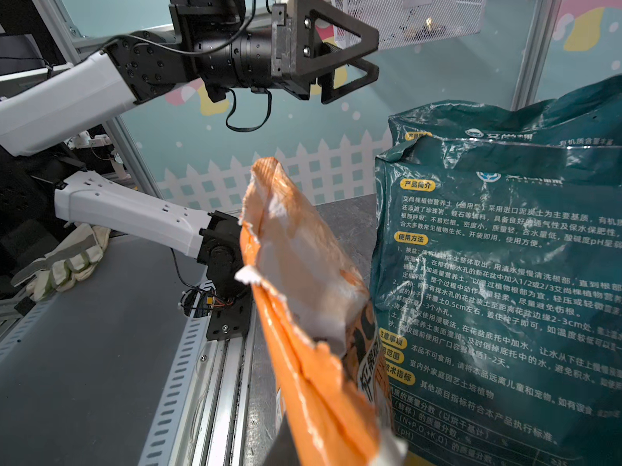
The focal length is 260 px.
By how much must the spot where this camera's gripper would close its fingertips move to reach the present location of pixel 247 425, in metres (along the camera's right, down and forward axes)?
(-0.086, 0.183, 0.250)

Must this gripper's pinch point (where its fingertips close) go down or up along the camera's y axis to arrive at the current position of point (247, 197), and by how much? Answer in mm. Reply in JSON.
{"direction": "up", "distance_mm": 61}

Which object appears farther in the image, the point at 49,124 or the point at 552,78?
the point at 552,78

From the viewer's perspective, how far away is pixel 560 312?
0.611 ft

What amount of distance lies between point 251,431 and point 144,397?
0.18m

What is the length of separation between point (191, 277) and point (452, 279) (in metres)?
0.54

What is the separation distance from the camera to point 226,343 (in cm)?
45.3

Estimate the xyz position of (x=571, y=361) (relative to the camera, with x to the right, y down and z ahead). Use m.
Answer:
(0.182, 0.084, 0.177)

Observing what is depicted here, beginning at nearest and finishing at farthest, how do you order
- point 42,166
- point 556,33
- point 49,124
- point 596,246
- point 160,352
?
point 596,246 < point 49,124 < point 42,166 < point 160,352 < point 556,33

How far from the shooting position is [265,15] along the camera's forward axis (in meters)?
0.28

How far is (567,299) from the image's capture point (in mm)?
186

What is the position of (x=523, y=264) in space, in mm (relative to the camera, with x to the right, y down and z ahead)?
(172, 23, 204)

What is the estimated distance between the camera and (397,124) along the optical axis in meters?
0.31

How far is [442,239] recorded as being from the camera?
23.4 cm

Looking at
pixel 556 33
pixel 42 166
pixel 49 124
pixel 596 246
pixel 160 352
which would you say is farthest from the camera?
pixel 556 33

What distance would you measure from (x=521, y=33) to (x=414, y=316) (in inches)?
29.25

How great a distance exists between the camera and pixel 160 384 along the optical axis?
411 millimetres

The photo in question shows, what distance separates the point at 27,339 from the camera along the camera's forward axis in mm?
534

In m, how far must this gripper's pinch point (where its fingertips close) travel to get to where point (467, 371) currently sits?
0.17

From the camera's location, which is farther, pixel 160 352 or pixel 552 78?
pixel 552 78

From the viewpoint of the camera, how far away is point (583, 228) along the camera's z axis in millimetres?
189

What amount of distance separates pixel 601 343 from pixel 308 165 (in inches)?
25.08

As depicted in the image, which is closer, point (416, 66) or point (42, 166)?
point (42, 166)

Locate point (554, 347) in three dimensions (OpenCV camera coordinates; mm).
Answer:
(176, 77, 183)

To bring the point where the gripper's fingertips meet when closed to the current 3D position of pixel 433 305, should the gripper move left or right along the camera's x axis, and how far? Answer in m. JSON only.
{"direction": "right", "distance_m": 0.104}

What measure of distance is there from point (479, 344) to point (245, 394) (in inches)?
12.27

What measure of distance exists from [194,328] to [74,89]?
14.37 inches
